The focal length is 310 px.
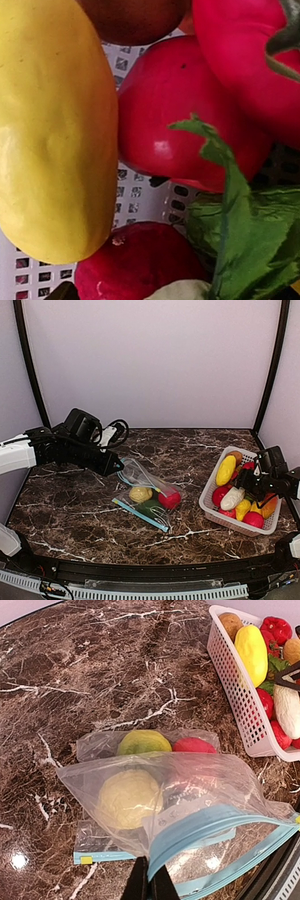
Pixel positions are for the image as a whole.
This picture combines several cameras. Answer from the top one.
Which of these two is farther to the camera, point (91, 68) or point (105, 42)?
point (105, 42)

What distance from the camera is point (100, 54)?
0.333ft

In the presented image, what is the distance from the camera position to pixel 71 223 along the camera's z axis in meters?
0.10

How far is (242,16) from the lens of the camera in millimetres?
69

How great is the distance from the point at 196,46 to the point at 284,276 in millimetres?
89

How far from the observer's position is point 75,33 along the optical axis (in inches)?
3.44

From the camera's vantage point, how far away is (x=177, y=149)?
111mm

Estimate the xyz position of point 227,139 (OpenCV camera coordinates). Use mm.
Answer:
(28, -4, 109)

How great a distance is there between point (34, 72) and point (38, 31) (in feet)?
0.04

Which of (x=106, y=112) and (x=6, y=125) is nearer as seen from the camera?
(x=6, y=125)

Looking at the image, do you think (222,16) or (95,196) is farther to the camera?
(95,196)

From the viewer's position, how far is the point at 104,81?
10.2cm

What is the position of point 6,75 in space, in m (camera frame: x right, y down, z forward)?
(-0.039, -0.020, 0.076)

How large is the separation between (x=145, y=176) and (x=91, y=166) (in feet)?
0.30

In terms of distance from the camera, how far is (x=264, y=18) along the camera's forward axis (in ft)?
0.21

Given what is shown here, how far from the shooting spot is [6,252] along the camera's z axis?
0.14 m

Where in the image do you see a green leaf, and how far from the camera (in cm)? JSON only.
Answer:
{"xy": [255, 234], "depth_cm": 7.5}

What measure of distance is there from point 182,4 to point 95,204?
0.09 m
